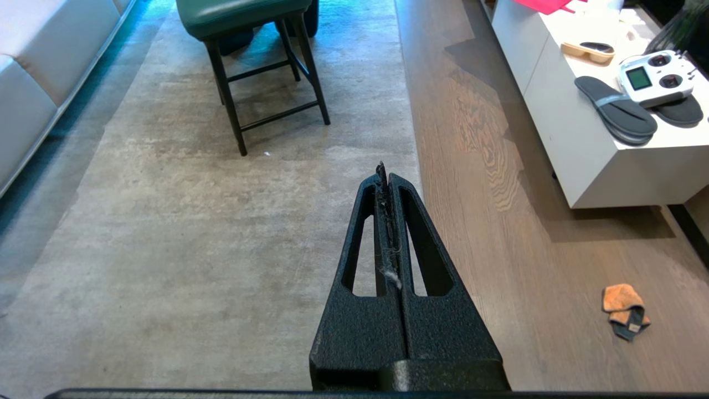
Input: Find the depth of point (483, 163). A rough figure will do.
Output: 1.5 meters
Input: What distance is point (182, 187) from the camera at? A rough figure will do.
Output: 1.5 meters
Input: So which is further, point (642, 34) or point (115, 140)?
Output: Point (115, 140)
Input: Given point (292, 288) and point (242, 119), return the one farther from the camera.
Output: Point (242, 119)
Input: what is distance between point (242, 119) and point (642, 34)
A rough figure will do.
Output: 1.6 meters
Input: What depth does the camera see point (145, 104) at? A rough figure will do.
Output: 1.8 meters
